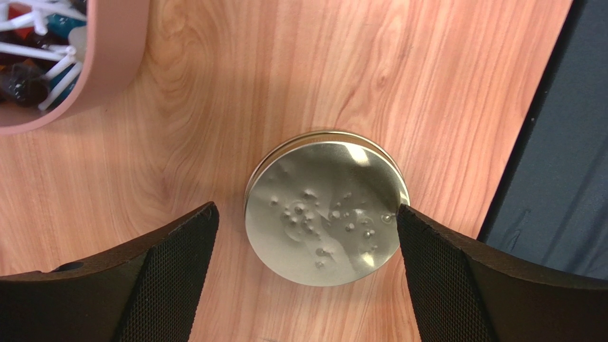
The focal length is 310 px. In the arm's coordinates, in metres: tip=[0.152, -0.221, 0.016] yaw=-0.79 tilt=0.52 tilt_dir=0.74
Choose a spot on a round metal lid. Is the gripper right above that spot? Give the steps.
Round metal lid: pixel (327, 212)
Where the gripper would land: (306, 212)
Gap right in the image ≈ 0.009 m
Gap up in the image ≈ 0.001 m
Image right, in the arm's axes = (cos(yaw), sin(yaw)) = (cos(-0.79), sin(-0.79)) = (0.704, -0.710)
Image up, in the arm's axes = (-sin(yaw), cos(yaw)) = (0.710, 0.704)
Move = gap right × image right + gap up × image up = 0.009 × (0.704, -0.710) + 0.001 × (0.710, 0.704) = (0.007, -0.006) m
New position = tip + move = (0.152, -0.221) + (0.007, -0.006) = (0.159, -0.227) m
Distance to move = √(0.007² + (-0.006)²) = 0.009 m
Lined up (within 0.02 m)? 0.009 < 0.02, so yes
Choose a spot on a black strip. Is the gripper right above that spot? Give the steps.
Black strip: pixel (556, 156)
Where the gripper would land: (306, 212)
Gap right in the image ≈ 0.129 m
Gap up in the image ≈ 0.025 m
Image right, in the arm's axes = (cos(yaw), sin(yaw)) = (cos(-0.79), sin(-0.79)) = (0.704, -0.710)
Image up, in the arm's axes = (-sin(yaw), cos(yaw)) = (0.710, 0.704)
Move = gap right × image right + gap up × image up = 0.129 × (0.704, -0.710) + 0.025 × (0.710, 0.704) = (0.109, -0.074) m
New position = tip + move = (0.152, -0.221) + (0.109, -0.074) = (0.261, -0.295) m
Distance to move = √(0.109² + (-0.074)²) = 0.132 m
Lined up (within 0.02 m)? 0.132 ≥ 0.02, so no
